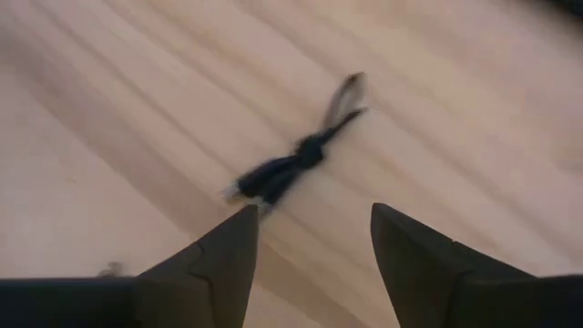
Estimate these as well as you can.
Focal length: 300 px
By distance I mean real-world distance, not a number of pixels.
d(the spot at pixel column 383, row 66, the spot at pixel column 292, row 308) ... 17 cm.
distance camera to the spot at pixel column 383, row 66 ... 21 cm.
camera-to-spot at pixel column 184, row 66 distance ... 21 cm.
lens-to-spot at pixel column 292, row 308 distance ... 19 cm.
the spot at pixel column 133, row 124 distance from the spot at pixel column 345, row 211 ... 16 cm.
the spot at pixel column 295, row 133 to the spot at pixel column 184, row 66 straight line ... 9 cm.
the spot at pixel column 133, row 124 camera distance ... 21 cm.
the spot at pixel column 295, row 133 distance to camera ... 20 cm.
